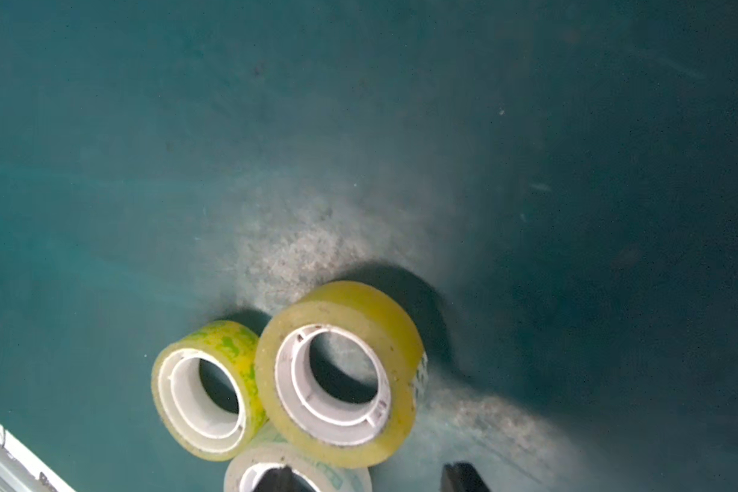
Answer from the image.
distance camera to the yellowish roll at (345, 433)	11.8 cm.
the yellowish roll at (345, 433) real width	4.9 cm.
